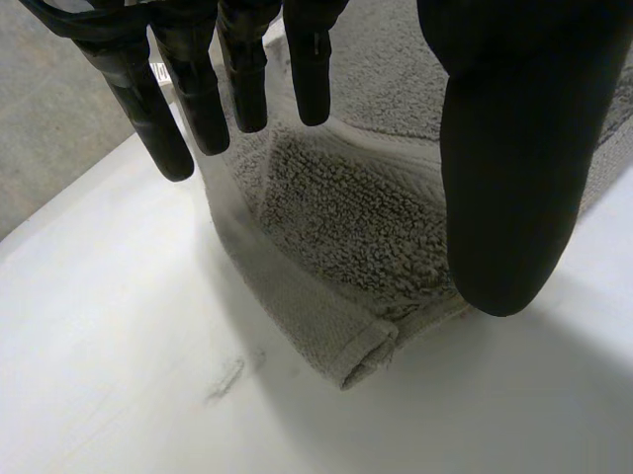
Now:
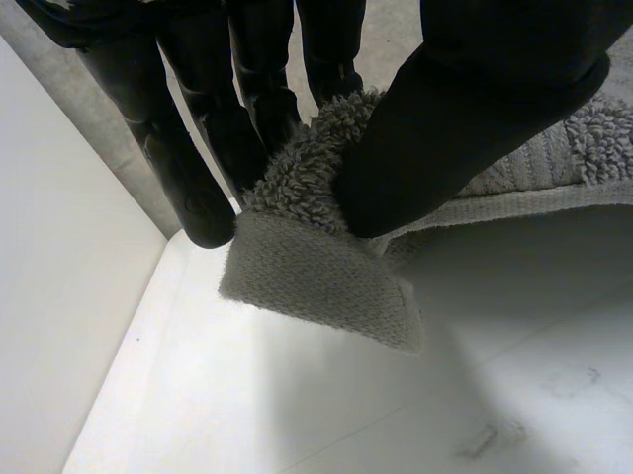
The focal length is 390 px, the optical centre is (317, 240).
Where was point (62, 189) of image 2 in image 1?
out of view
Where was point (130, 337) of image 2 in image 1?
out of view
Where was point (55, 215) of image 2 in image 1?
out of view
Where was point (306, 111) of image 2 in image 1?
hidden
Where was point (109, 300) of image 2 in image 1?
out of view
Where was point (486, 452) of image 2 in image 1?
[232, 387]
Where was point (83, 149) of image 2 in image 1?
out of view
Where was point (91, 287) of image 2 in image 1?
out of view
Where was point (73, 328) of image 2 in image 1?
out of view
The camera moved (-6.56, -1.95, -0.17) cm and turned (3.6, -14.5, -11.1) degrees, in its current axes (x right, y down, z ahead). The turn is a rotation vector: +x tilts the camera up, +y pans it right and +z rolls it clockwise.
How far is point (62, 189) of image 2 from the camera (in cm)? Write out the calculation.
Match in image 1: out of view, so can't triangulate
Depth ≈ 46.6 cm
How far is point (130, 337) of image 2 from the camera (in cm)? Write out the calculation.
Match in image 1: out of view, so can't triangulate
Depth ≈ 40.6 cm
